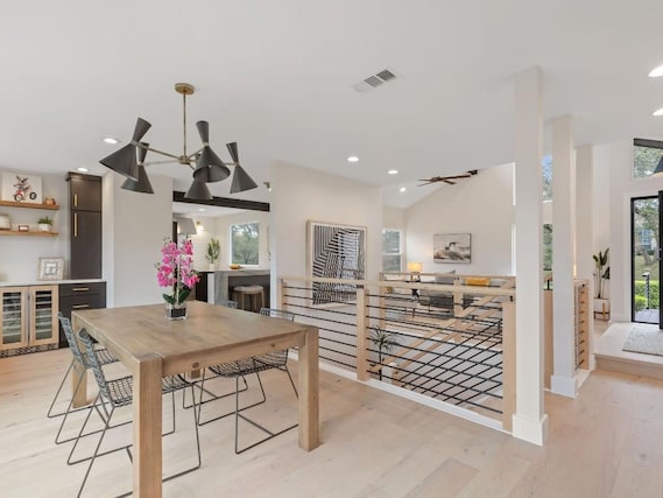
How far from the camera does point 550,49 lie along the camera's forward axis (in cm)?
213

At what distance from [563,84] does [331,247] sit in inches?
129

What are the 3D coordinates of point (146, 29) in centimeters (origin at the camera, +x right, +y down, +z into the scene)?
(-97, -115, 186)

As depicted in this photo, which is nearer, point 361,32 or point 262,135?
point 361,32

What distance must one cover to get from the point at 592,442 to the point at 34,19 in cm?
400

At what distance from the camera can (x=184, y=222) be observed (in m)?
8.86

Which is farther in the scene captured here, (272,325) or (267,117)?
(267,117)

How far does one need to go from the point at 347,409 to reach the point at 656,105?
3.47 metres

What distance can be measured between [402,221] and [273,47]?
28.1 feet

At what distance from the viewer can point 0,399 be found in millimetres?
2922

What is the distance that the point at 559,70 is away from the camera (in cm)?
238

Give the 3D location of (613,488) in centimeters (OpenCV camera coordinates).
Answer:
(146, 124, 191)

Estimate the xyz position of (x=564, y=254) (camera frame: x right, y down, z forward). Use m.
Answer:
(1.98, 0.05, 3.13)

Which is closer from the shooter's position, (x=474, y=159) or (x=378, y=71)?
(x=378, y=71)

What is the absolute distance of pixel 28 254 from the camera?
4717 millimetres

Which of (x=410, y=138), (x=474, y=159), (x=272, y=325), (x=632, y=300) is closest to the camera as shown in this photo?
(x=272, y=325)

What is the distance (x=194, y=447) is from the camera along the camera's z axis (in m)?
2.23

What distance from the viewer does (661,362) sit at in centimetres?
366

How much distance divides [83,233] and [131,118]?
104 inches

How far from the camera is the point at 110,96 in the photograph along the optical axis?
8.52 ft

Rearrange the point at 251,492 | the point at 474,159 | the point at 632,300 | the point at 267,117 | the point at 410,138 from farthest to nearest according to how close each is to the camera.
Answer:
1. the point at 632,300
2. the point at 474,159
3. the point at 410,138
4. the point at 267,117
5. the point at 251,492

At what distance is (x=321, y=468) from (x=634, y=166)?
722 cm

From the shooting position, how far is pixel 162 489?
5.76 ft
